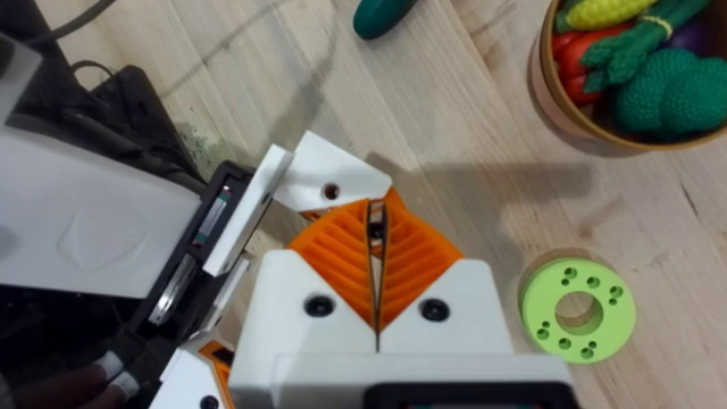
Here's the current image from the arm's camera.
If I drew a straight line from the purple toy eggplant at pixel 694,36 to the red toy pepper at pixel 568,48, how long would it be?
7.7cm
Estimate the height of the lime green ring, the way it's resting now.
2.0cm
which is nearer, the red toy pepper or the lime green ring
The red toy pepper
